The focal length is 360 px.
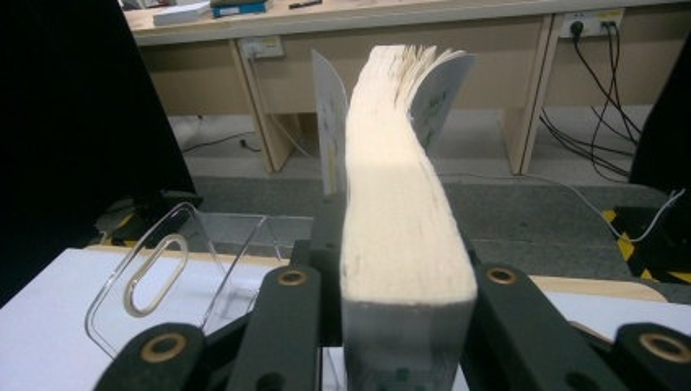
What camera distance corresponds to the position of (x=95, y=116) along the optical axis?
1278mm

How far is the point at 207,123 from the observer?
2.392 m

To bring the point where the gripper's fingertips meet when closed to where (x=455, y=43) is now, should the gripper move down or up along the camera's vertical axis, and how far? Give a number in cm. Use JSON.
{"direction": "up", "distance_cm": 56.5}

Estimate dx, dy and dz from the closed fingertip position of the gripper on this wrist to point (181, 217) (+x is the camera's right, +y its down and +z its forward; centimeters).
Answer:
(-16.7, 1.4, 22.9)

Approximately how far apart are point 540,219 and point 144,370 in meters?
1.530

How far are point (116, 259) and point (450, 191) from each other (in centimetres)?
132.0

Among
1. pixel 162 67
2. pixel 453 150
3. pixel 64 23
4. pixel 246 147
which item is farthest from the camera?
pixel 246 147

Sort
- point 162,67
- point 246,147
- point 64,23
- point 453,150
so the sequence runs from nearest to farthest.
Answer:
1. point 64,23
2. point 162,67
3. point 453,150
4. point 246,147

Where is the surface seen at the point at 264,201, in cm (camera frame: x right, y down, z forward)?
(-36.9, 2.3, 163.0)

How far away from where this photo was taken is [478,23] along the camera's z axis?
4.041ft

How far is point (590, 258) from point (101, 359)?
1.369 metres

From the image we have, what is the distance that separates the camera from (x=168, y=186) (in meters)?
1.494

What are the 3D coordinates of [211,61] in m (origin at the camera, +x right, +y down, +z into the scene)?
(-0.570, -0.575, 1.499)

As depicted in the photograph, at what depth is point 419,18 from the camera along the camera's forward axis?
4.048 ft

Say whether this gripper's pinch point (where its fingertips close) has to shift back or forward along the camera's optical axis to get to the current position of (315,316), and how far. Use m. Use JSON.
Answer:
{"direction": "back", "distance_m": 0.050}

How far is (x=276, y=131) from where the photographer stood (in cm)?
176.1

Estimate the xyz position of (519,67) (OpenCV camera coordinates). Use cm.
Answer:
(64.5, -47.8, 130.9)

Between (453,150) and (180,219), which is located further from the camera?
(453,150)

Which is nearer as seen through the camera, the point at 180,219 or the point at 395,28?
the point at 180,219

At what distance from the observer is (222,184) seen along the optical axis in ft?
5.840

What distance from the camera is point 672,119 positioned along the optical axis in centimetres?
105.0

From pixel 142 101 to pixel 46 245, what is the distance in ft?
2.083

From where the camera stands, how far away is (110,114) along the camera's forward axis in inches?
50.77

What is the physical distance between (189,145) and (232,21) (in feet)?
3.300

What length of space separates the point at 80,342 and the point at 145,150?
3.767 feet

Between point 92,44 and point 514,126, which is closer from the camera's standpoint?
point 92,44

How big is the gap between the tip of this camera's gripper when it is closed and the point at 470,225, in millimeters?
1363
